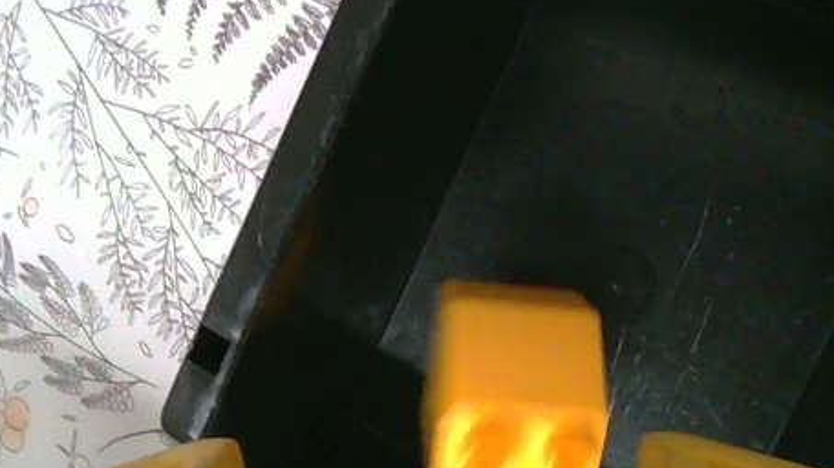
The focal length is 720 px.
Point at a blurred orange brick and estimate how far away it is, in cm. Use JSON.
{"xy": [514, 390], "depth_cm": 13.3}
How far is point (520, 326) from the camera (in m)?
0.140
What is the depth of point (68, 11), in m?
0.232
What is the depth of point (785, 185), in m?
0.168
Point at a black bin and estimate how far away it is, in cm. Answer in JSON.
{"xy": [719, 108], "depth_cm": 17.3}
